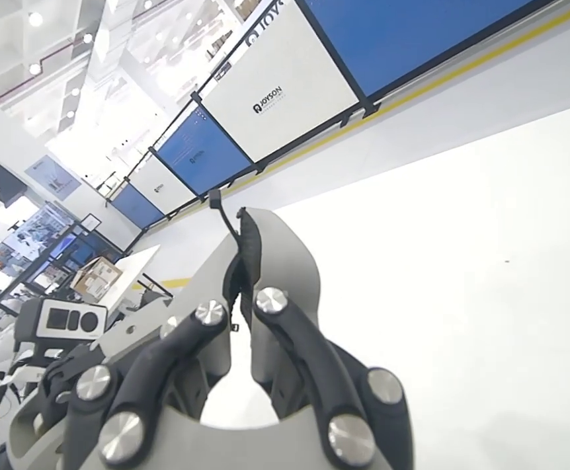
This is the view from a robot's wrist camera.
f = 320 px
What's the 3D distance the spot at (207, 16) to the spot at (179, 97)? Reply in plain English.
They're about 162 centimetres apart.
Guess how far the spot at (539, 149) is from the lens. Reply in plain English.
Approximately 38 centimetres.
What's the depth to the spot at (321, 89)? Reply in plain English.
253 centimetres or so.
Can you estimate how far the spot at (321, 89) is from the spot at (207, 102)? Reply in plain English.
The distance is about 115 centimetres.
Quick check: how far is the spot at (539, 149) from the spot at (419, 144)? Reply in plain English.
Looks like 152 centimetres.
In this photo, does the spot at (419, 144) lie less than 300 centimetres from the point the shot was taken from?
Yes.
